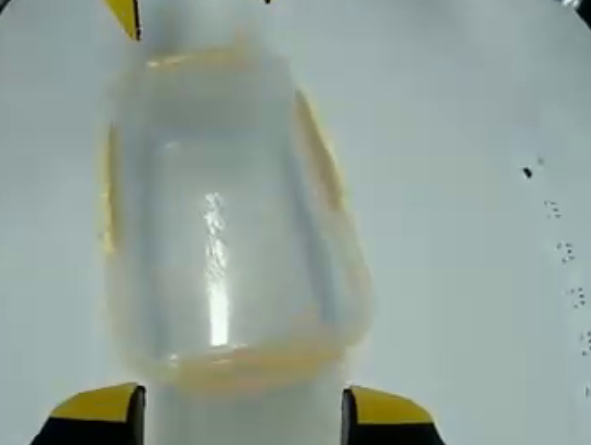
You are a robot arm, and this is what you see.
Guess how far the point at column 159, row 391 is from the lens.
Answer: ~18.7 centimetres
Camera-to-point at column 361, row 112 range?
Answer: ~30.1 centimetres
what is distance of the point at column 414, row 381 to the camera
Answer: ~21.2 centimetres
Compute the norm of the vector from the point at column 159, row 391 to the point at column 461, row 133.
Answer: ~31.9 centimetres
